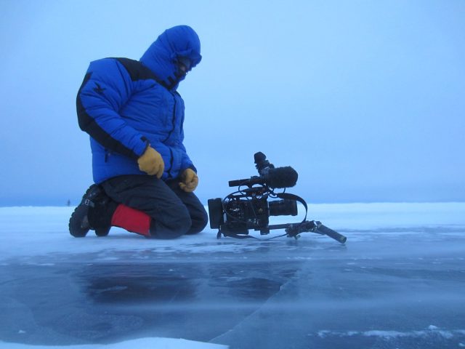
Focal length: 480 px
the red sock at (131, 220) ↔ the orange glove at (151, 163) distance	1.0 ft.
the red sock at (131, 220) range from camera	7.4 ft.
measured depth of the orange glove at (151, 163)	7.1 ft.
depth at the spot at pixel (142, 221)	7.3 ft.
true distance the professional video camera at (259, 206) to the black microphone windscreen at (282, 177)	0.6 ft.
